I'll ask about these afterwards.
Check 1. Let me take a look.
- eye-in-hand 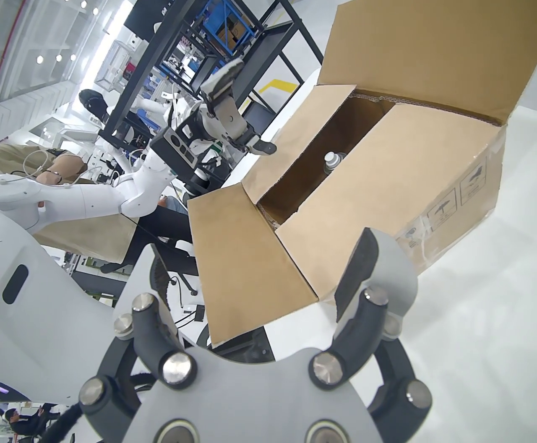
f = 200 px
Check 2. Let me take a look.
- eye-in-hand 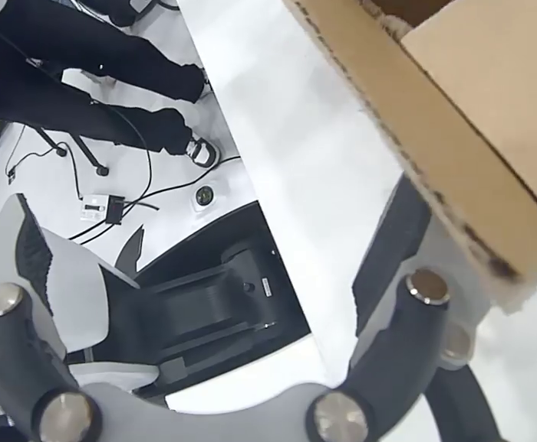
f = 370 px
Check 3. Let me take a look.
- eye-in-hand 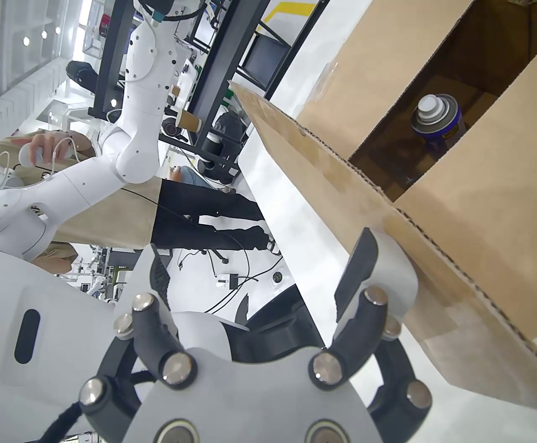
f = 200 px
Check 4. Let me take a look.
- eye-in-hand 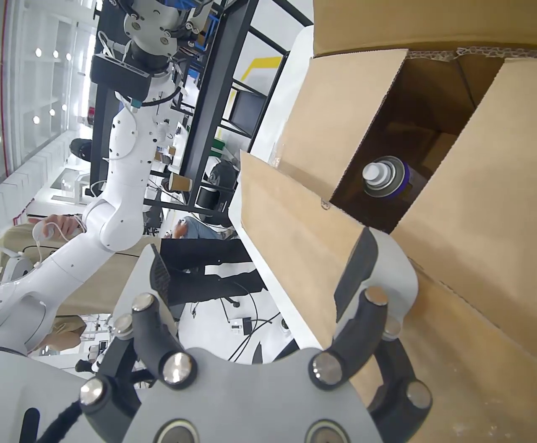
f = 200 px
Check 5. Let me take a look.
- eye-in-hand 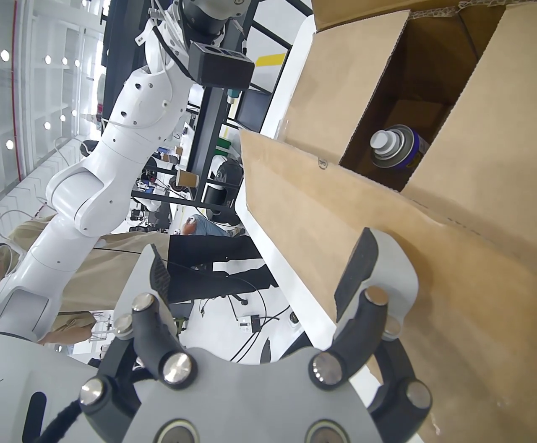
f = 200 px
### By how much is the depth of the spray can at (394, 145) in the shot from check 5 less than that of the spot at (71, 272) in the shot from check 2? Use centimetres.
34.4cm

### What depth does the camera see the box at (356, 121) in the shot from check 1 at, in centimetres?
35.5cm

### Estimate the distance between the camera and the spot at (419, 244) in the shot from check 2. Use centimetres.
8.8cm

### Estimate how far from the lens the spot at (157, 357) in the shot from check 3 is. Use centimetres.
6.2cm

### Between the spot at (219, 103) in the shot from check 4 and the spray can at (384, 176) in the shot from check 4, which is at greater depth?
the spot at (219, 103) in the shot from check 4

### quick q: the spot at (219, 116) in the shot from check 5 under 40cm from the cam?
nope

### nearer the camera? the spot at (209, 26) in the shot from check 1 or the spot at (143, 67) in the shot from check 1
the spot at (143, 67) in the shot from check 1

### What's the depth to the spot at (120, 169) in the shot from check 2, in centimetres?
146.0cm

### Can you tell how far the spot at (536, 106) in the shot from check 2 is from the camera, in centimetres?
15.3cm

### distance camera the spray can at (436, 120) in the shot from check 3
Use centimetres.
17.9cm

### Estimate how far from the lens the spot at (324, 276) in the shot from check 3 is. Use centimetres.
39.1cm

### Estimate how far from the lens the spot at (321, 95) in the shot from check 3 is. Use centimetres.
24.0cm

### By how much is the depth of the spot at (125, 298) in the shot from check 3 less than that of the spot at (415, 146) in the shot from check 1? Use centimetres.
11.5cm

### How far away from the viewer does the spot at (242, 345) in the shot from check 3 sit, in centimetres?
67.4cm

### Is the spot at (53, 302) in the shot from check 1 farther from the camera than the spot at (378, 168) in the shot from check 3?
yep

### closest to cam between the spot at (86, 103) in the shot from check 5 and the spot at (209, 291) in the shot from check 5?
the spot at (209, 291) in the shot from check 5

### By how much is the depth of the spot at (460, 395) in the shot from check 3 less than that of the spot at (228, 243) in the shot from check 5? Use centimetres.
85.6cm

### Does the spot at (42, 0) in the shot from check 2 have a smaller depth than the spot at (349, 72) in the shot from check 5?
nope

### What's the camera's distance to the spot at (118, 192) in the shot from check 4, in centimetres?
41.3cm

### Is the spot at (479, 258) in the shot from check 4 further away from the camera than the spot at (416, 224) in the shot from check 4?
nope

